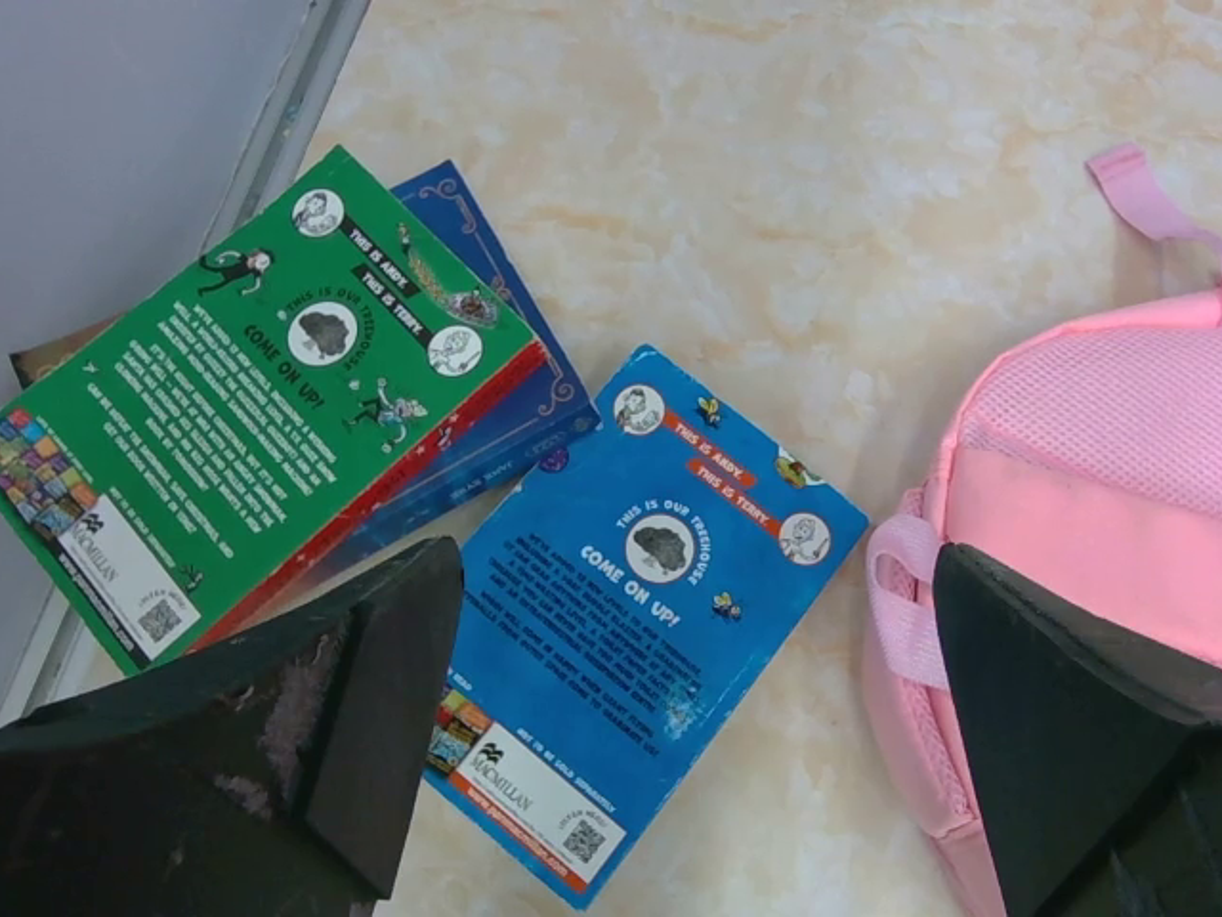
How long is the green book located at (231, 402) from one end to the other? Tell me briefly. Probably 0.195 m.
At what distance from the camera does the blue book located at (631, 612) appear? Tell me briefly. Roughly 0.341 m.
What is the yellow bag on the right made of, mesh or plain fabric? The bag is pink, not yellow; it has both mesh and plain parts.
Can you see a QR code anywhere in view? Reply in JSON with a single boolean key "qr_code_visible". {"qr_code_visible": true}
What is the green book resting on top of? Other books, including a dark blue one
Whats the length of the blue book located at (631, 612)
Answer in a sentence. I make the blue book located at (631, 612) about 0.197 m.
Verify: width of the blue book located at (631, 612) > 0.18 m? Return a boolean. false
